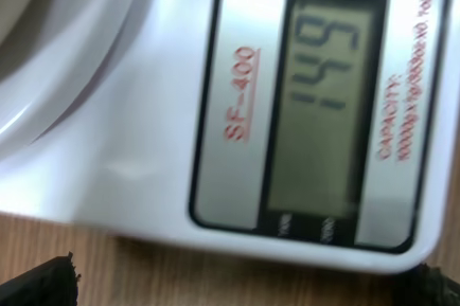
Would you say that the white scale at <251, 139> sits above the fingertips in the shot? yes
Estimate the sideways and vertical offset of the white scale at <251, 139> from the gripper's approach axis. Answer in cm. right by 0.3 cm and up by 3.9 cm
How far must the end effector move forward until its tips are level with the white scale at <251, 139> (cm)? 0.6 cm
